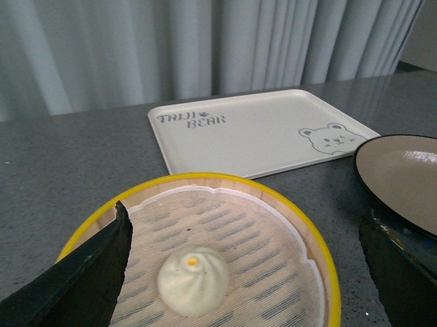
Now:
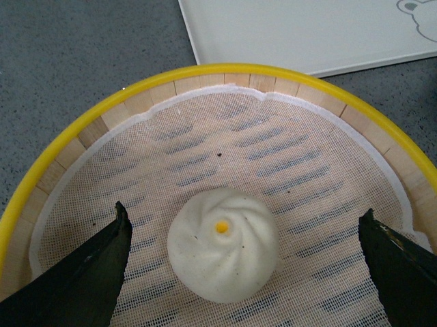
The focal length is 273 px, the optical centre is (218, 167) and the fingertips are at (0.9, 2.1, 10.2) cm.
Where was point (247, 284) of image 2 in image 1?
[209, 296]
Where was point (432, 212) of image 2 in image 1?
[315, 246]
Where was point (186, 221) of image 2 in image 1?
[170, 262]
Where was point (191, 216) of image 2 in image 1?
[173, 259]
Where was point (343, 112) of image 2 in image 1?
[262, 196]
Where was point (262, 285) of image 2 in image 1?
[219, 300]
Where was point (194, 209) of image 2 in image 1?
[174, 256]
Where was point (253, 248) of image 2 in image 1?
[211, 273]
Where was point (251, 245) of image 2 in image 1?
[210, 272]
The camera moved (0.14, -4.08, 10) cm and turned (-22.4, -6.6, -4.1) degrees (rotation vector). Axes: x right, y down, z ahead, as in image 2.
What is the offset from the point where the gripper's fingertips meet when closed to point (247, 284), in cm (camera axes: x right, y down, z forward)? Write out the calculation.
Same point in image 1: (209, 296)
Lens distortion: small
With the camera's turn undone = (209, 296) rotated by (22.4, 6.6, 4.1) degrees = (235, 181)
Parallax in y = 181 - 284 = -103 px
Pixels from centre = 181 - 167 = 14 px
Depth = (focal length * move down - pixels from centre * move ahead) / parallax = (273 * (-4.08) - 14 * 10) / (-103) = (-1113.84 - 140) / (-103) = -1253.84 / (-103) = 12.2 cm
Right of the camera = (x - centre x) * depth / focal length = (247 - 218) * 12.2 / 273 = 1.3 cm
Down from the camera = (y - centre y) * depth / focal length = (284 - 167) * 12.2 / 273 = 5.2 cm
Offset = (right, down, depth) - fingertips = (1.3, 5.2, 12.2) - (0.9, 2.1, 10.2) = (0.4, 3.1, 2.0) cm
Between the fingers? no
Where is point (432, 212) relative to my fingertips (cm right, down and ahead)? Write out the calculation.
Same point in image 1: (315, 246)
Lens distortion: small
With the camera's turn undone = (315, 246) rotated by (22.4, 6.6, 4.1) degrees = (345, 146)
Parallax in x = 345 - 432 = -87 px
Pixels from centre = 345 - 218 = 127 px
Depth = (focal length * move right - pixels from centre * move ahead) / parallax = (273 * 0.14 - 127 * 10) / (-87) = (38.22 - 1270) / (-87) = -1231.78 / (-87) = 14.2 cm
Right of the camera: about 11.3 cm
Down from the camera: about 2.4 cm
Offset = (right, down, depth) - fingertips = (11.3, 2.4, 14.2) - (0.9, 2.1, 10.2) = (10.4, 0.3, 4.0) cm
Between the fingers? no
